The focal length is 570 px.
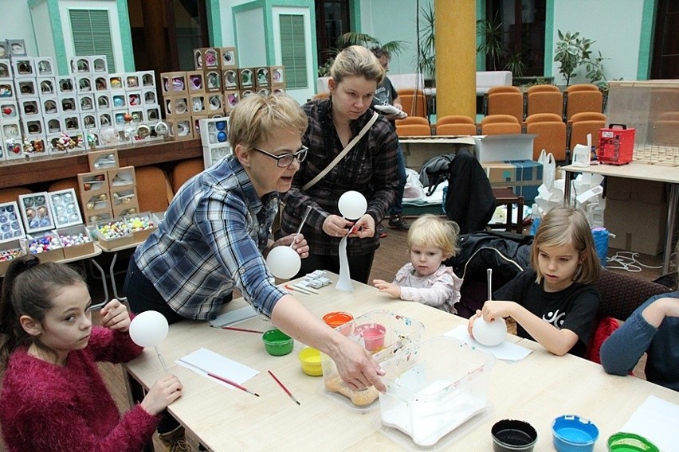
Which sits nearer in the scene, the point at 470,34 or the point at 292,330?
the point at 292,330

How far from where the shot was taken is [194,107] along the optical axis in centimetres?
492

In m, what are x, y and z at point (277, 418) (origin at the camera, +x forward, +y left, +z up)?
(1.39, 0.15, -0.47)

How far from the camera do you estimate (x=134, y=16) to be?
9.64 m

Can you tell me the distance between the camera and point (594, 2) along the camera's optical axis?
10352 mm

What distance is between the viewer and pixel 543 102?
8.71 meters

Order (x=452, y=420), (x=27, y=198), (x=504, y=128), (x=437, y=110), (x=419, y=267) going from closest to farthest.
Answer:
(x=452, y=420) < (x=419, y=267) < (x=27, y=198) < (x=504, y=128) < (x=437, y=110)

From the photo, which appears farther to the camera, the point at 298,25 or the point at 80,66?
the point at 298,25

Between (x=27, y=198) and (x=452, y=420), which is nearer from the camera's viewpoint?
(x=452, y=420)

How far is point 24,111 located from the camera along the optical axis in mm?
4285

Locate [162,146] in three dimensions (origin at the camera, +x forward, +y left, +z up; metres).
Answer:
(4.69, 1.45, 0.65)

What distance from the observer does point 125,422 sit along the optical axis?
55.7 inches

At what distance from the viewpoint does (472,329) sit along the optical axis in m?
1.71

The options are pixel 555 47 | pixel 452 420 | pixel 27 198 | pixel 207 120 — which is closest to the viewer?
pixel 452 420

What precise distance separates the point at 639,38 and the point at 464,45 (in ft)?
12.9

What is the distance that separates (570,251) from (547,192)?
3.23 meters

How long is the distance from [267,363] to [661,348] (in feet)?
3.70

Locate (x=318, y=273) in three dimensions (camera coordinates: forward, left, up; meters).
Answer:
(2.36, 0.09, -0.19)

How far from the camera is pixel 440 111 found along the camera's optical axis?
8.38 meters

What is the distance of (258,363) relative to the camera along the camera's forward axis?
1669 millimetres

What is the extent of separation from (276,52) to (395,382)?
8.24 m

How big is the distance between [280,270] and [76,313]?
2.07 ft

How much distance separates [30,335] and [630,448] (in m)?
1.40
